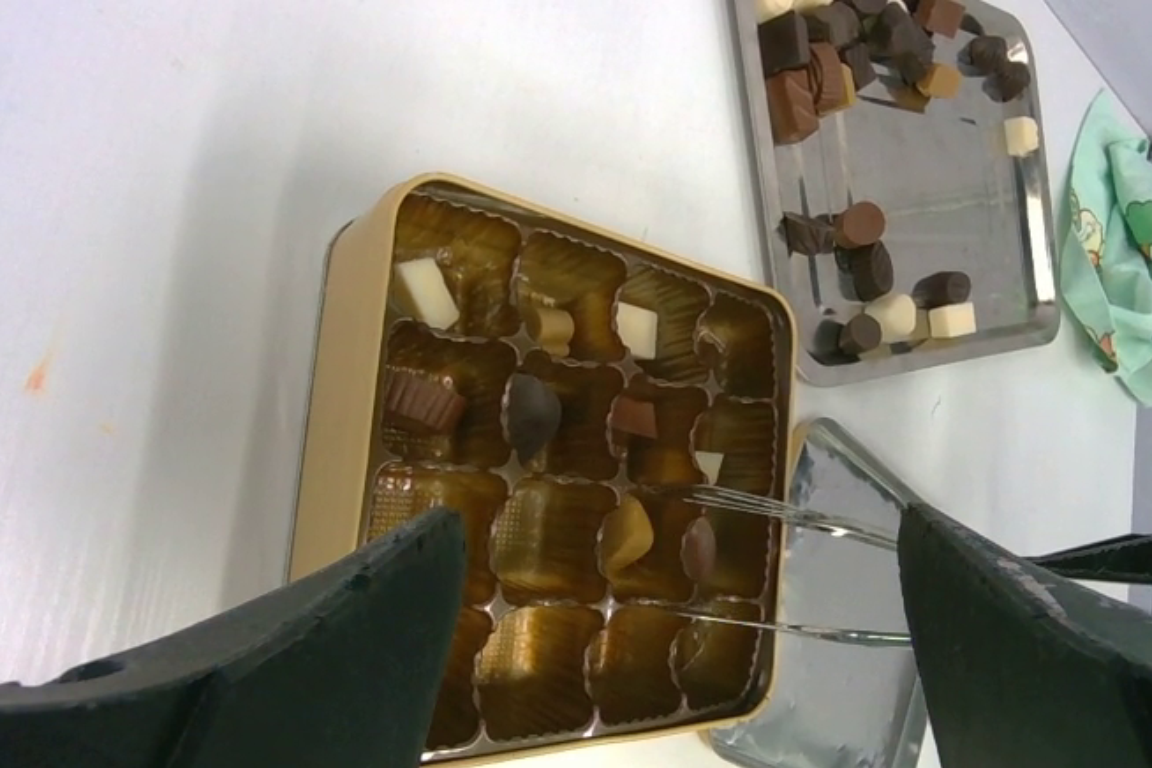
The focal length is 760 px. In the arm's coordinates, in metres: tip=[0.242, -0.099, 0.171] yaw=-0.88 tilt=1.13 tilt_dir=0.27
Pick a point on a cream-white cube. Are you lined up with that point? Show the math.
Cream-white cube: pixel (953, 317)
Where the gripper would land if lowered vertically: (386, 508)
Error right in the image ≈ 0.360 m
Error up in the image ≈ 0.119 m
Image right, in the arm's axes = (cos(yaw), sin(yaw)) = (cos(-0.88), sin(-0.88)) = (0.637, -0.771)
Image up, in the arm's axes = (-sin(yaw), cos(yaw)) = (0.771, 0.637)
Move = error right × image right + error up × image up = 0.360 × (0.637, -0.771) + 0.119 × (0.771, 0.637) = (0.321, -0.202) m
New position = tip + move = (0.242, -0.099) + (0.321, -0.202) = (0.563, -0.301) m
Distance to move = √(0.321² + (-0.202)²) = 0.379 m
Lined up (within 0.02 m)? 0.379 ≥ 0.02, so no
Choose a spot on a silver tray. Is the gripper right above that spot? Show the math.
Silver tray: pixel (897, 157)
Where the gripper would land if lowered vertically: (386, 508)
Error right in the image ≈ 0.317 m
Error up in the image ≈ 0.220 m
Image right, in the arm's axes = (cos(yaw), sin(yaw)) = (cos(-0.88), sin(-0.88)) = (0.637, -0.771)
Image up, in the arm's axes = (-sin(yaw), cos(yaw)) = (0.771, 0.637)
Move = error right × image right + error up × image up = 0.317 × (0.637, -0.771) + 0.220 × (0.771, 0.637) = (0.372, -0.104) m
New position = tip + move = (0.242, -0.099) + (0.372, -0.104) = (0.614, -0.203) m
Distance to move = √(0.372² + (-0.104)²) = 0.386 m
Lined up (within 0.02 m)? 0.386 ≥ 0.02, so no
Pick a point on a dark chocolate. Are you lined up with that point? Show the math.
Dark chocolate: pixel (788, 43)
Where the gripper would land if lowered vertically: (386, 508)
Error right in the image ≈ 0.191 m
Error up in the image ≈ 0.239 m
Image right, in the arm's axes = (cos(yaw), sin(yaw)) = (cos(-0.88), sin(-0.88)) = (0.637, -0.771)
Image up, in the arm's axes = (-sin(yaw), cos(yaw)) = (0.771, 0.637)
Move = error right × image right + error up × image up = 0.191 × (0.637, -0.771) + 0.239 × (0.771, 0.637) = (0.306, 0.005) m
New position = tip + move = (0.242, -0.099) + (0.306, 0.005) = (0.548, -0.094) m
Distance to move = √(0.306² + 0.005²) = 0.306 m
Lined up (within 0.02 m)? 0.306 ≥ 0.02, so no
